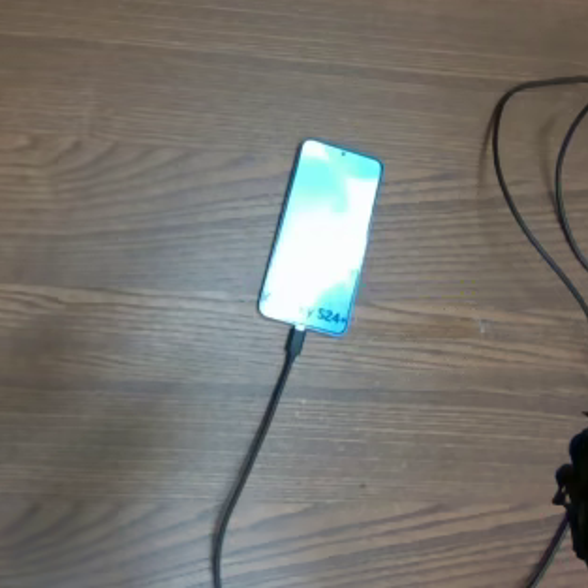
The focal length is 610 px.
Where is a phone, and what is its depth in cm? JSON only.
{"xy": [316, 265], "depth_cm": 50.8}
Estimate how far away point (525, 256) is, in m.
0.547
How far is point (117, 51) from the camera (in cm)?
52.3
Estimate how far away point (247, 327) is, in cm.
49.9
